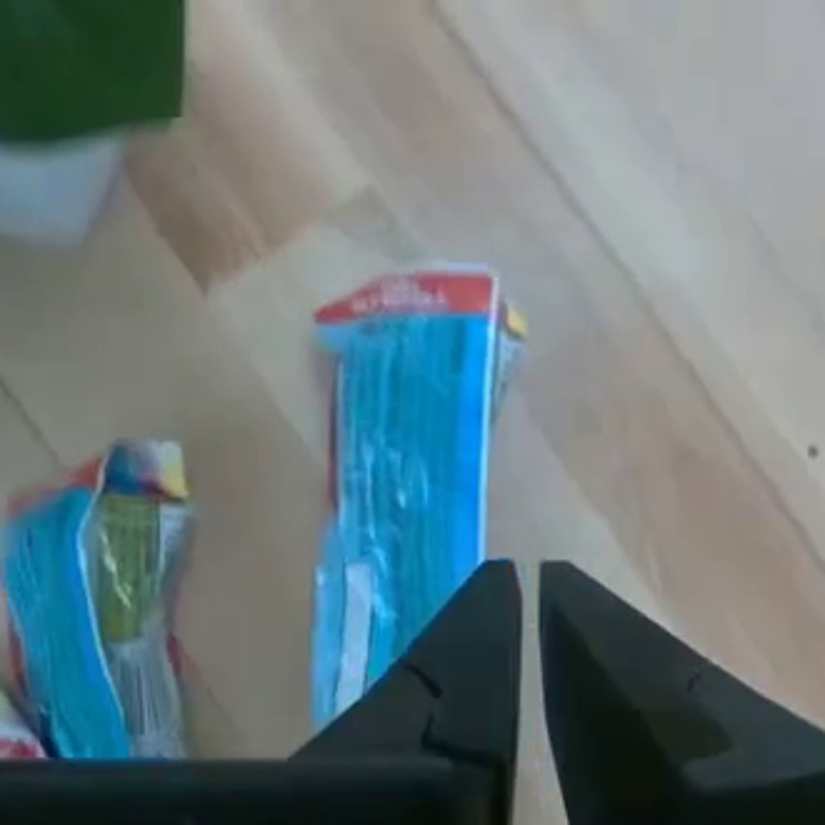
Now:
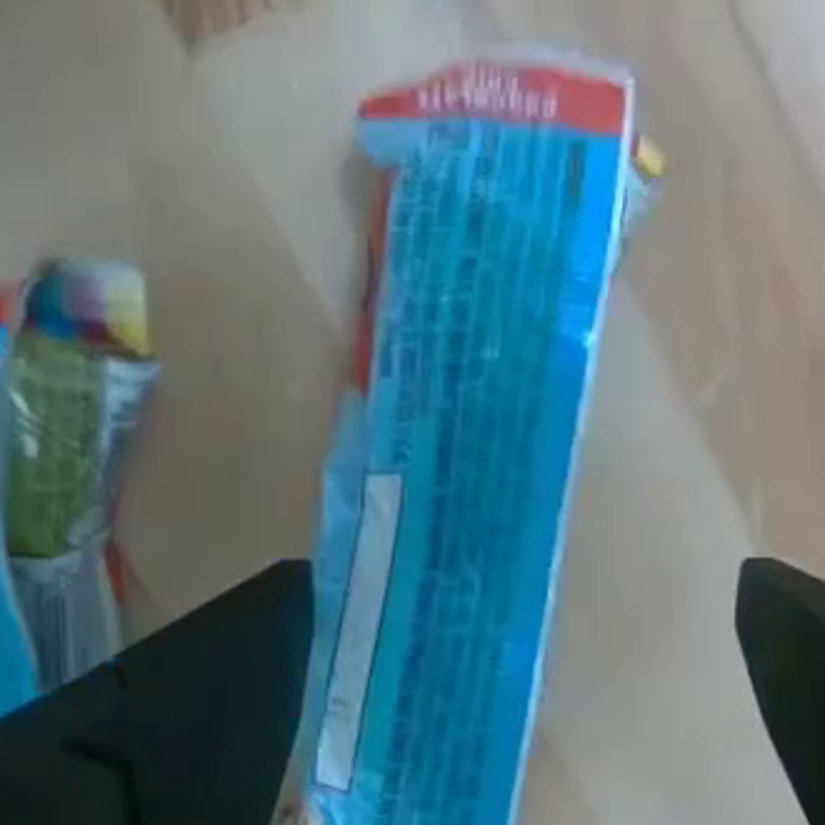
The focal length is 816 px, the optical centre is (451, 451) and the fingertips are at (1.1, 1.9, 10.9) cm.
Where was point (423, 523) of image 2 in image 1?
[390, 597]
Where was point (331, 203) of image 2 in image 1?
[309, 385]
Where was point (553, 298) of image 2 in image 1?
[453, 429]
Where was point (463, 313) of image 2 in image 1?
[394, 447]
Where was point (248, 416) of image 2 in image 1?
[263, 536]
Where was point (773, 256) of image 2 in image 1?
[636, 380]
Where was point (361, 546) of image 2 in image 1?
[347, 618]
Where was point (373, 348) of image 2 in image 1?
[339, 479]
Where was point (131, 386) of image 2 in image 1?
[176, 520]
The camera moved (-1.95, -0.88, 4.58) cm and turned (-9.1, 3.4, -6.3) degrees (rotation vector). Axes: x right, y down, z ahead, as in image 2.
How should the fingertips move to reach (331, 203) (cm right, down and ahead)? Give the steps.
Same point in image 1: (309, 385)
Lens distortion: small
Corrected for the turn = (309, 385) rotated by (9.1, -3.4, 6.3) degrees = (270, 232)
Shift in x = 270 − 331 = -61 px
Pixels from centre = 270 − 451 = -181 px
Depth = (focal length × move right − pixels from centre × move ahead) ÷ shift = (816 × (-1.95) − (-181) × 4.58) ÷ (-61) = (-1591.2 − (-828.98)) ÷ (-61) = -762.22 ÷ (-61) = 12.5 cm
Right of the camera = (x − centre x) × depth ÷ focal length = (331 − 451) × 12.5 ÷ 816 = -1.8 cm
Down from the camera = (y − centre y) × depth ÷ focal length = (203 − 451) × 12.5 ÷ 816 = -3.8 cm
Offset = (right, down, depth) − fingertips = (-1.8, -3.8, 12.5) − (1.1, 1.9, 10.9) = (-2.9, -5.7, 1.6) cm
Between the fingers? no
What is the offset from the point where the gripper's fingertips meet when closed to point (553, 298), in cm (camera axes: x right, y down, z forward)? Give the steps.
Same point in image 1: (453, 429)
Lens distortion: small
Corrected for the turn = (453, 429) rotated by (9.1, -3.4, 6.3) degrees = (414, 295)
Shift in x = 414 − 553 = -139 px
Pixels from centre = 414 − 451 = -37 px
Depth = (focal length × move right − pixels from centre × move ahead) ÷ shift = (816 × (-1.95) − (-37) × 4.58) ÷ (-139) = (-1591.2 − (-169.46)) ÷ (-139) = -1421.74 ÷ (-139) = 10.2 cm
Right of the camera = (x − centre x) × depth ÷ focal length = (553 − 451) × 10.2 ÷ 816 = 1.3 cm
Down from the camera = (y − centre y) × depth ÷ focal length = (298 − 451) × 10.2 ÷ 816 = -1.9 cm
Offset = (right, down, depth) − fingertips = (1.3, -1.9, 10.2) − (1.1, 1.9, 10.9) = (0.2, -3.8, -0.7) cm
Between the fingers? no
